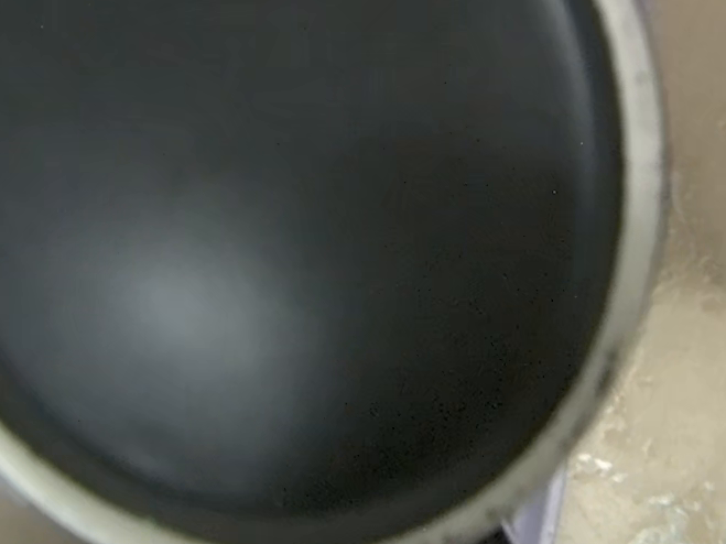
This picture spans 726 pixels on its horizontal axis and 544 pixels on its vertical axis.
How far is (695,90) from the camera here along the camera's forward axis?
151mm

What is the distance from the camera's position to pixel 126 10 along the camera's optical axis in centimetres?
6.6

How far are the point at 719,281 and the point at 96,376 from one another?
133 millimetres

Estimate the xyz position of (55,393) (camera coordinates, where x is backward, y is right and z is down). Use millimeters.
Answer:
(-78, -31, 11)

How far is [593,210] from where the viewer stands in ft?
0.209

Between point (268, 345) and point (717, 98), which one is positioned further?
point (717, 98)

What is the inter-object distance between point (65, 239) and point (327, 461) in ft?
0.106

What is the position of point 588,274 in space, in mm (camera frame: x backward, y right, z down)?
(-65, 19, 0)

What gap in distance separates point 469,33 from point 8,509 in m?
0.101

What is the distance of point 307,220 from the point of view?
0.069m

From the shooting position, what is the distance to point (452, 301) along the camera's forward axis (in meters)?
0.068

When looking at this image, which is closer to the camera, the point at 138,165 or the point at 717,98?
the point at 138,165

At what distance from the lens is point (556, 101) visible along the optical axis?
6.2cm

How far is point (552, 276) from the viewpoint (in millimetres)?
66

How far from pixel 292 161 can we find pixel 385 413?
0.023 m

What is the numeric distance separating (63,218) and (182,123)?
1.5 centimetres

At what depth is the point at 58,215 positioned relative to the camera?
73 mm

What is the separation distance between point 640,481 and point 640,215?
0.425 ft

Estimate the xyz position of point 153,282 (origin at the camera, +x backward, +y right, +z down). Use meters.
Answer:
(-0.073, -0.020, 0.000)

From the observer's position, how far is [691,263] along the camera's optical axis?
6.35 inches
